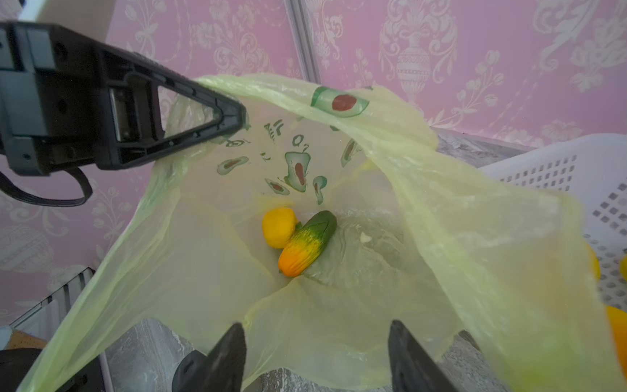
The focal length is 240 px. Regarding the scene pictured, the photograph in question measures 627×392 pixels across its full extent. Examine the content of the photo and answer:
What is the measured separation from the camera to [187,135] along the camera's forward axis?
0.519 feet

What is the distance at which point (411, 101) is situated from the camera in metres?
0.594

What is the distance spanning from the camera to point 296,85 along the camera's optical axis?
0.506ft

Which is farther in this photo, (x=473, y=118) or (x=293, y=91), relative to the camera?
(x=473, y=118)

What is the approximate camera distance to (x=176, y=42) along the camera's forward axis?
1.668 ft

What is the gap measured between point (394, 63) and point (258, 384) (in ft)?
2.071

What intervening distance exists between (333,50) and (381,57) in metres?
0.155

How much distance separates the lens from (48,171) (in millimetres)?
124

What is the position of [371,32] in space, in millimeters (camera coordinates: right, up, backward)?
(135, 357, -567)

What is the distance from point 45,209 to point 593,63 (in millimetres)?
938

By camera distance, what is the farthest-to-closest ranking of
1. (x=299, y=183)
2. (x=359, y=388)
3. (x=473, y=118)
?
1. (x=473, y=118)
2. (x=299, y=183)
3. (x=359, y=388)

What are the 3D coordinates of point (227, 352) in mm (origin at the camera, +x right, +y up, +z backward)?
(-28, -48, -80)

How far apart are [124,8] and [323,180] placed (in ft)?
1.528

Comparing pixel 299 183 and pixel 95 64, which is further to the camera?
pixel 299 183

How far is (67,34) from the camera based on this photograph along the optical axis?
0.391ft

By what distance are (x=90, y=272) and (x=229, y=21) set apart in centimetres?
60.2

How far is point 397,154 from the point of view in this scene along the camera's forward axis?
0.130 metres

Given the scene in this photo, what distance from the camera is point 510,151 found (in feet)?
1.504

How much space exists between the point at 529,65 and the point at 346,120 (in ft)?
1.502

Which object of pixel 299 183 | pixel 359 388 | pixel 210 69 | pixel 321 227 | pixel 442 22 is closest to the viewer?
pixel 359 388

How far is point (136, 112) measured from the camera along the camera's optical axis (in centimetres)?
15.1

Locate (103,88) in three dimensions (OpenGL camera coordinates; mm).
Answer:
(-119, 57, -139)

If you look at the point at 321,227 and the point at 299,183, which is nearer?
the point at 299,183
